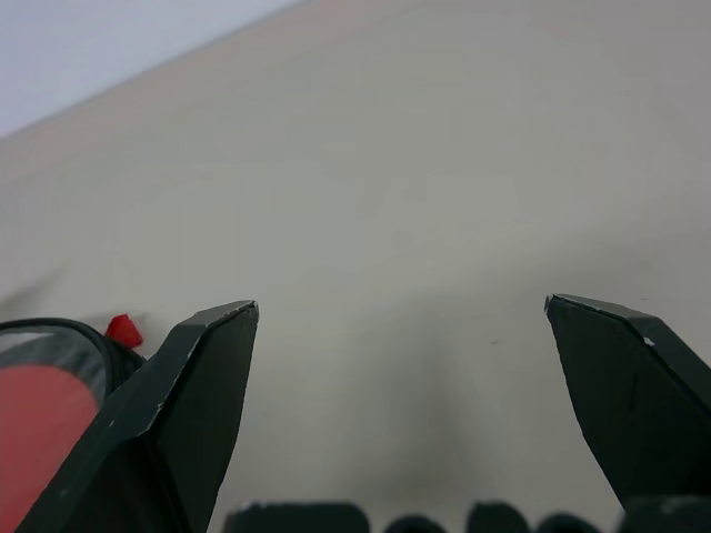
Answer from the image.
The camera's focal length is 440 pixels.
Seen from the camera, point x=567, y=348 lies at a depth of 9 centimeters.
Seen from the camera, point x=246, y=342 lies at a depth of 10 centimeters.
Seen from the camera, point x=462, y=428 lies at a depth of 14 centimeters.
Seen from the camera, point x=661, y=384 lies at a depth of 7 centimeters.
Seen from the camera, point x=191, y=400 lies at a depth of 7 centimeters.
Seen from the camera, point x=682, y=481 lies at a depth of 6 centimeters.
